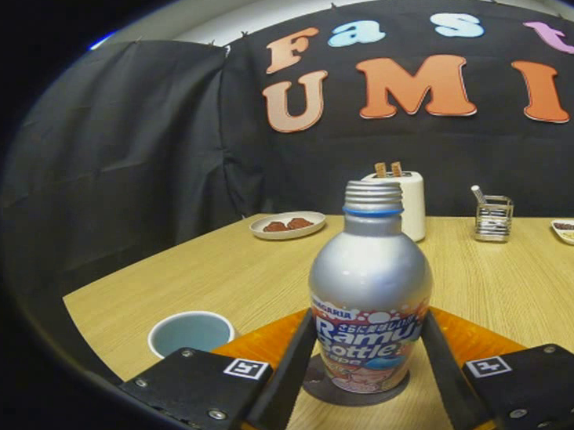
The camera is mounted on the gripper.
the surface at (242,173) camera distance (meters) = 1.135
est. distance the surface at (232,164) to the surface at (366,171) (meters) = 0.636
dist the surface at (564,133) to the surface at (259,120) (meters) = 1.164
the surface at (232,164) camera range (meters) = 1.148
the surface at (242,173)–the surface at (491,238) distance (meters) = 1.006
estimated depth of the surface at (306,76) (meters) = 0.855
